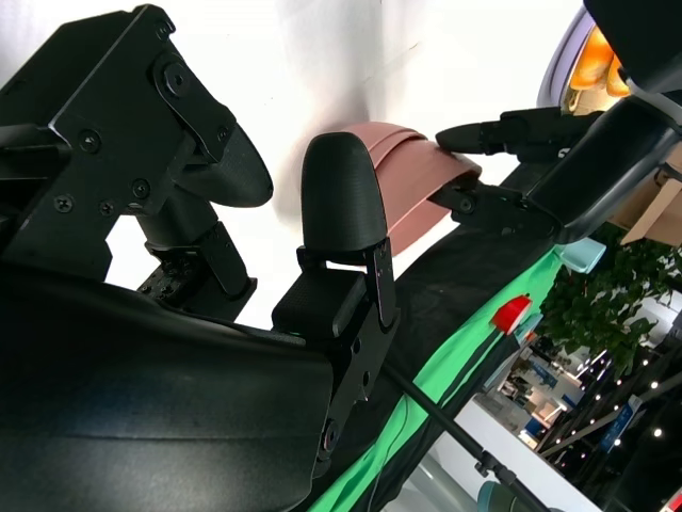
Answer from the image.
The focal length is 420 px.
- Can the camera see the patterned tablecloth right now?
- Nope
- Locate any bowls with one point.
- (410, 176)
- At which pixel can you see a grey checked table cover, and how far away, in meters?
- I can't find the grey checked table cover in this picture.
